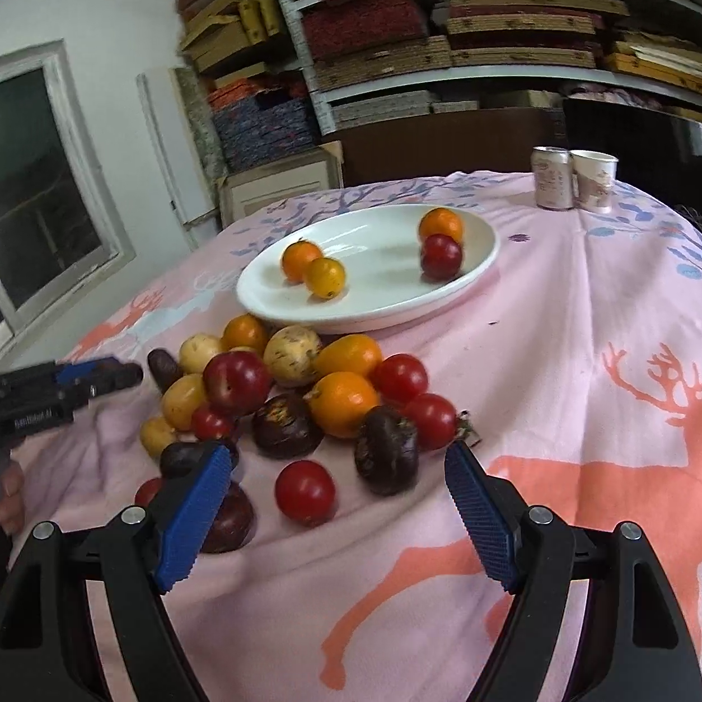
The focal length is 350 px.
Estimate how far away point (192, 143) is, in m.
1.332
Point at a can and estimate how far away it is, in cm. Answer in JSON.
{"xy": [553, 177], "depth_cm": 36.7}
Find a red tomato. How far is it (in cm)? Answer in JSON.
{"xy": [305, 492], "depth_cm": 14.2}
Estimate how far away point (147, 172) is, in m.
1.194
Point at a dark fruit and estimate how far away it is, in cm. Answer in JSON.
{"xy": [386, 450], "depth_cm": 14.1}
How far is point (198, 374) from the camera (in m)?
0.237
